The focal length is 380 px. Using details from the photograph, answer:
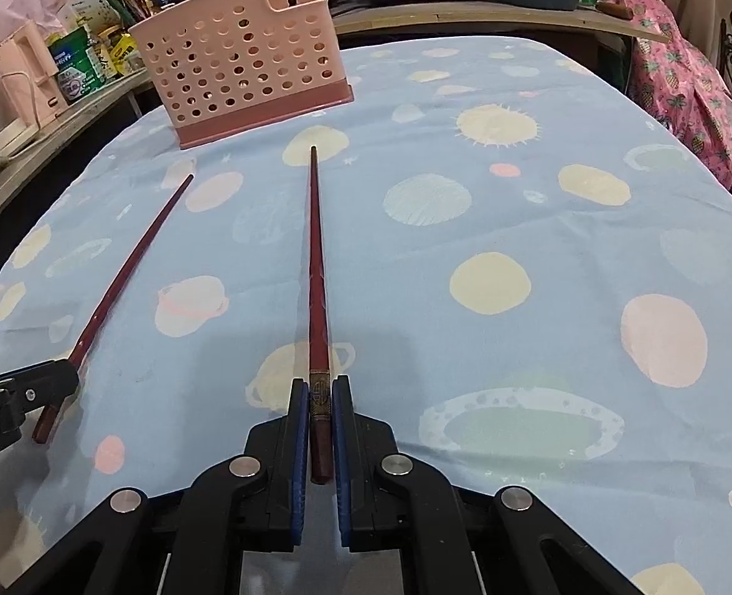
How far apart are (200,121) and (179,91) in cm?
3.9

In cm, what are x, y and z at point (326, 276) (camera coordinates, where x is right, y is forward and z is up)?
(-1.9, 18.3, 1.0)

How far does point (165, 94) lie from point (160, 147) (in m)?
0.084

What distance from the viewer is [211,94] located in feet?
1.022

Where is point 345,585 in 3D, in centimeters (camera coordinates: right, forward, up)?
(-0.3, 9.3, -8.7)

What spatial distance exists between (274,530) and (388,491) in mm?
25

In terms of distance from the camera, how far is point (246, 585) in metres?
0.094

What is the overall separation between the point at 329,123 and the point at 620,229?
0.774ft

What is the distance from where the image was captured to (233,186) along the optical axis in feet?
0.854

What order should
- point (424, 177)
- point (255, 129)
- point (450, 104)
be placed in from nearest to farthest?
point (424, 177)
point (450, 104)
point (255, 129)

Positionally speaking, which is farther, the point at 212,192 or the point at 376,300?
the point at 212,192

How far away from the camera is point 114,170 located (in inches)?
14.18

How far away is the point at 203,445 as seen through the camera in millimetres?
132

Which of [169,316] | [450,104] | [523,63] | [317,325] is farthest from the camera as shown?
[523,63]

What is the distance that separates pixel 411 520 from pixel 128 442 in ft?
0.439

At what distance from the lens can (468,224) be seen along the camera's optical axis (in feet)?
0.622

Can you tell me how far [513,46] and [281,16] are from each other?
13.18 inches

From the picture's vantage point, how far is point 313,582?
0.094 m

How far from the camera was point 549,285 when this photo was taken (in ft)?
0.508

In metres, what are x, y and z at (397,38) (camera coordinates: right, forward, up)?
(0.068, 0.568, 0.452)

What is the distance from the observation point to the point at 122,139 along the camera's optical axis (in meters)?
0.446

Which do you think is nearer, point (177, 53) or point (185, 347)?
point (185, 347)
